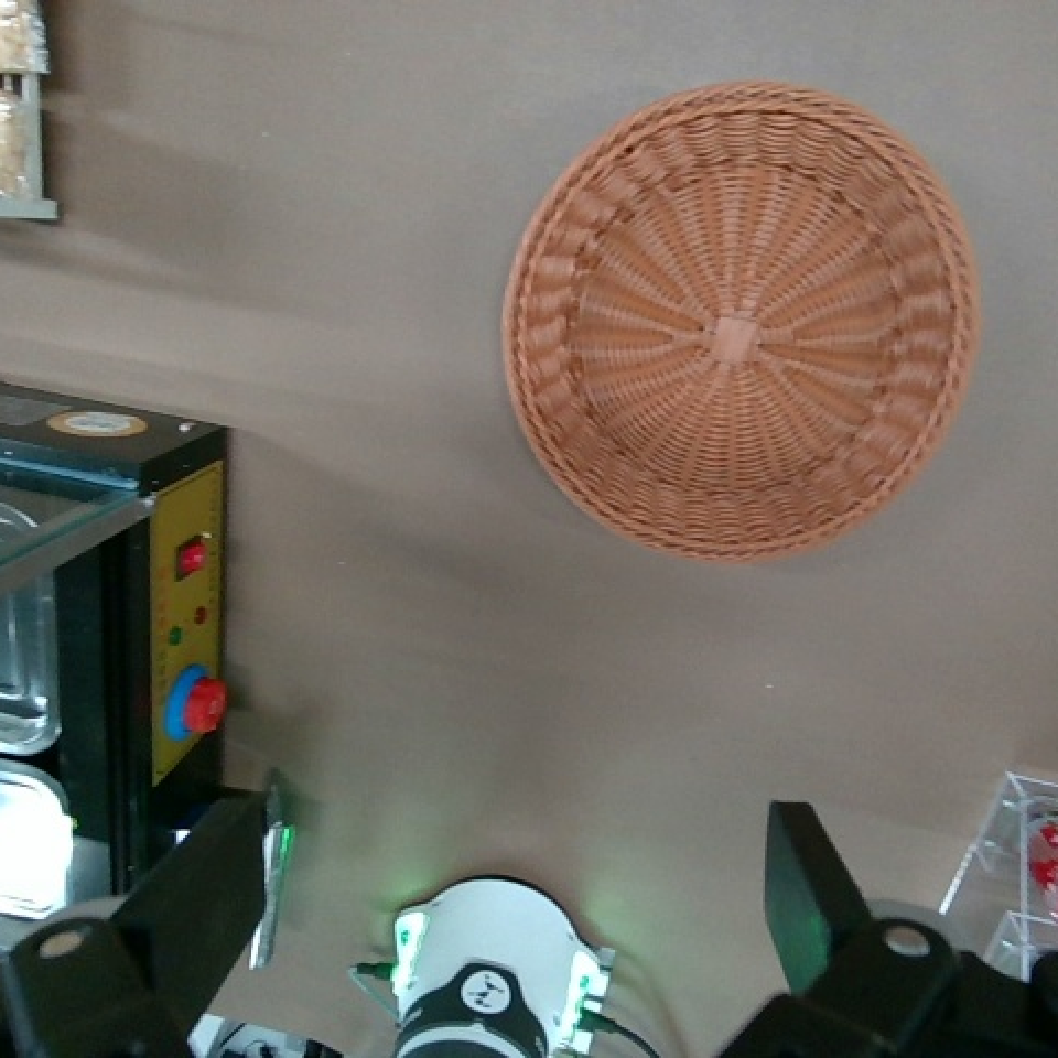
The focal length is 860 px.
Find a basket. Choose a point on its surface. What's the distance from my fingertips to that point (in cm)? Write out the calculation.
Where the fingertips would meet: at (522, 814), depth: about 16.3 cm
Basket: at (739, 325), depth: about 56.9 cm
Forward = object depth - fingertip depth = 56.9 - 16.3 = 40.6 cm
Right of the fingertips: about 11.4 cm
Down from the fingertips: about -19.6 cm
Total distance = sqrt(forward^2 + right^2 + down^2) = sqrt(40.6^2 + 11.4^2 + (-19.6)^2) = 46.5 cm
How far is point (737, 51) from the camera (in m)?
0.527
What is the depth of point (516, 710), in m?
0.702
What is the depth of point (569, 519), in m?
0.641
